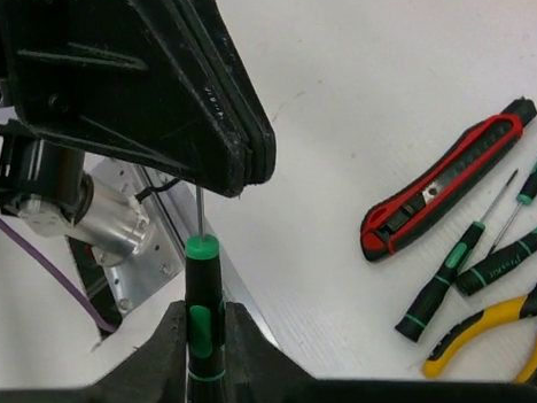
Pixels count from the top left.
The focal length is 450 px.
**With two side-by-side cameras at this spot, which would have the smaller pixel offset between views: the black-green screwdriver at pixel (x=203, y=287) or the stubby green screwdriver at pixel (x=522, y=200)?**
The stubby green screwdriver

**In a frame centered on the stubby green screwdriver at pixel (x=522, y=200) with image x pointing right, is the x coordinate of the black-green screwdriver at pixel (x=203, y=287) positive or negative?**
Negative

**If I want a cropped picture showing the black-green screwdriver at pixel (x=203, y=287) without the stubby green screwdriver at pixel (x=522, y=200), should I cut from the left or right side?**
Right

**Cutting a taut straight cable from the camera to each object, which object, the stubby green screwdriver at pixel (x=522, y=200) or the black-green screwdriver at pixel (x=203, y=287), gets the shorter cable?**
The black-green screwdriver

